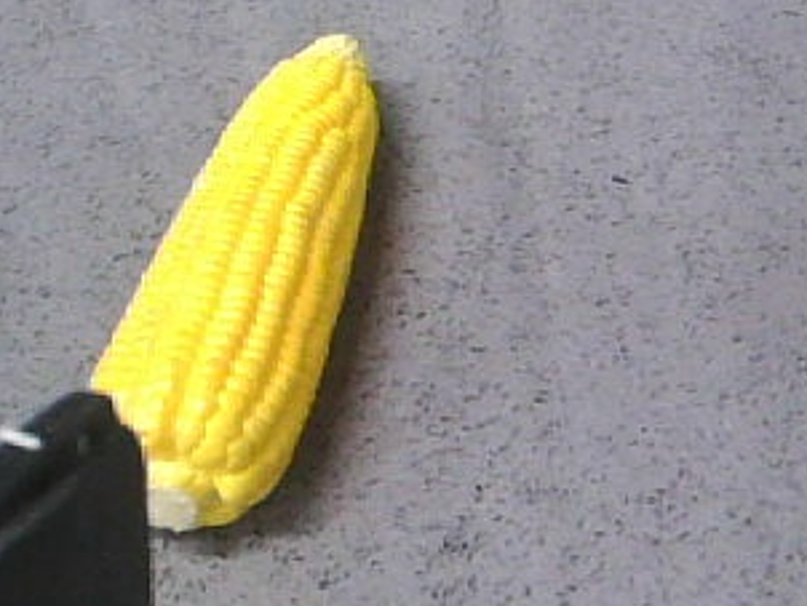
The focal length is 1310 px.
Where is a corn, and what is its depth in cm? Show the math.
Position in the image: (217, 348)
Endpoints: (167, 237), (333, 324)
Apparent size = √((333 − 167)² + (324 − 237)²) = 187 px
Real size ≈ 4.8 cm
Depth = focal length × real size ÷ apparent size = 1310 × 4.8 ÷ 187 = 33.6 cm
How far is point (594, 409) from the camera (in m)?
0.336
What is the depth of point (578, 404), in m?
0.338
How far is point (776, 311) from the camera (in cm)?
35.7
